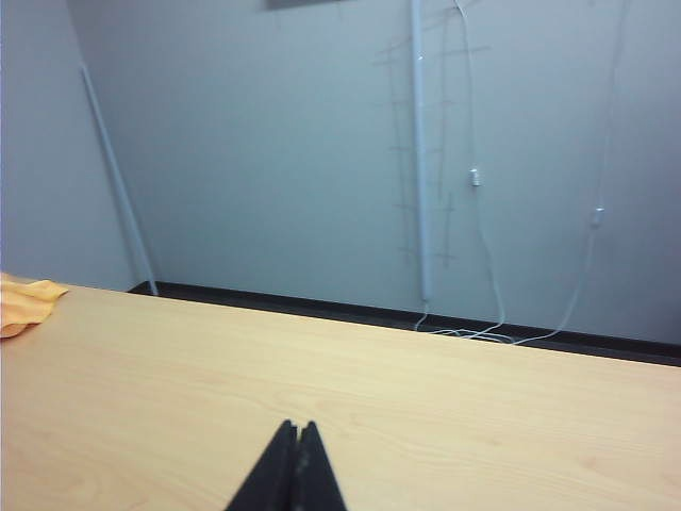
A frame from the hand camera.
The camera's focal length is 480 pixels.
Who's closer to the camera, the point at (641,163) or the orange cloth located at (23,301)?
the orange cloth located at (23,301)

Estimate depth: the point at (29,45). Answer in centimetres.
The point at (29,45) sits about 206.6 cm away.

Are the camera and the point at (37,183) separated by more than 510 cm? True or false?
false

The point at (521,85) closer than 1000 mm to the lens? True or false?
false

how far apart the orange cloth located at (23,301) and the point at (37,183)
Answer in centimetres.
About 152.7 cm.

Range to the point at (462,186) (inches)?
77.3 in from the camera.

